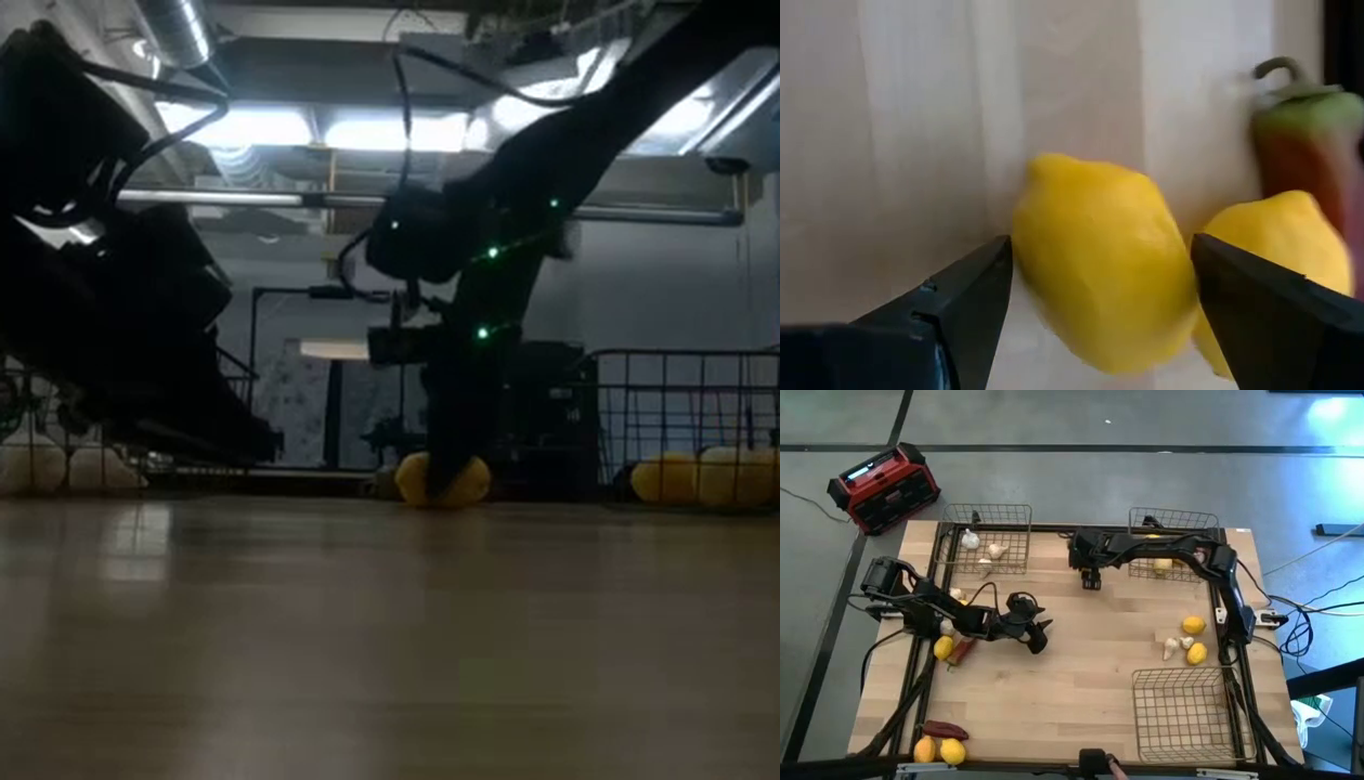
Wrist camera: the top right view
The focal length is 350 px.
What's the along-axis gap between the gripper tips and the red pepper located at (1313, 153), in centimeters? 3.3 cm along the approach axis.
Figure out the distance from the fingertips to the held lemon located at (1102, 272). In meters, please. The held lemon located at (1102, 272) is 0.025 m away.
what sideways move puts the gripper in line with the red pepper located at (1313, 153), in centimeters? My estimate is 8.4 cm to the right.
